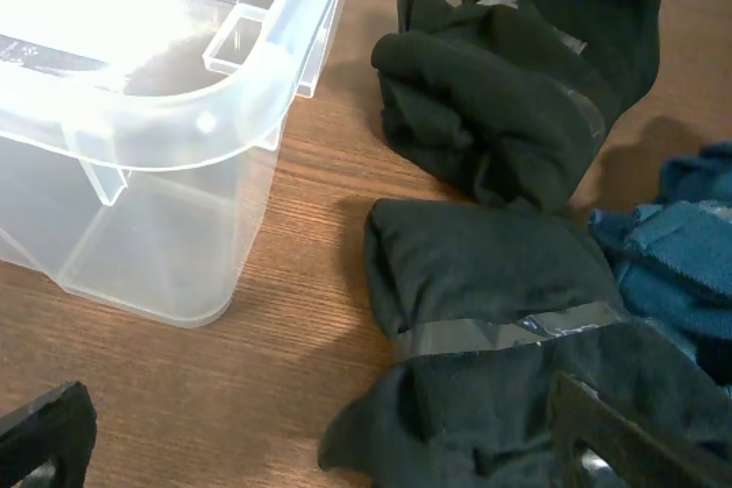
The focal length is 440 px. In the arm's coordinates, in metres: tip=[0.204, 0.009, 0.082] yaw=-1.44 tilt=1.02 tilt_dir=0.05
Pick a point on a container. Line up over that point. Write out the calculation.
Container: at (78, 116)
Where the gripper would land: (270, 463)
Error right in the picture ~ -0.054 m
Error up in the picture ~ 0.054 m
Picture right, in the arm's axes = (cos(yaw), sin(yaw)) = (cos(-1.44), sin(-1.44)) = (0.130, -0.991)
Picture up, in the arm's axes = (-sin(yaw), cos(yaw)) = (0.991, 0.130)
Move = error right * picture right + error up * picture up = -0.054 * (0.130, -0.991) + 0.054 * (0.991, 0.130) = (0.046, 0.061) m
New position = tip + move = (0.204, 0.009) + (0.046, 0.061) = (0.250, 0.070) m
Length of the move = sqrt(0.046**2 + 0.061**2) = 0.076 m
Lined up to begin with (within 0.02 m)? 0.076 >= 0.02, so no
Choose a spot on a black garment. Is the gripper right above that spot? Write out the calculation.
Black garment: at (505, 104)
Where the gripper would land: (270, 463)
Error right in the picture ~ 0.102 m
Error up in the picture ~ 0.154 m
Picture right, in the arm's axes = (cos(yaw), sin(yaw)) = (cos(-1.44), sin(-1.44)) = (0.130, -0.991)
Picture up, in the arm's axes = (-sin(yaw), cos(yaw)) = (0.991, 0.130)
Move = error right * picture right + error up * picture up = 0.102 * (0.130, -0.991) + 0.154 * (0.991, 0.130) = (0.166, -0.081) m
New position = tip + move = (0.204, 0.009) + (0.166, -0.081) = (0.370, -0.072) m
Length of the move = sqrt(0.166**2 + (-0.081)**2) = 0.185 m
Lined up (within 0.02 m)? 0.185 >= 0.02, so no
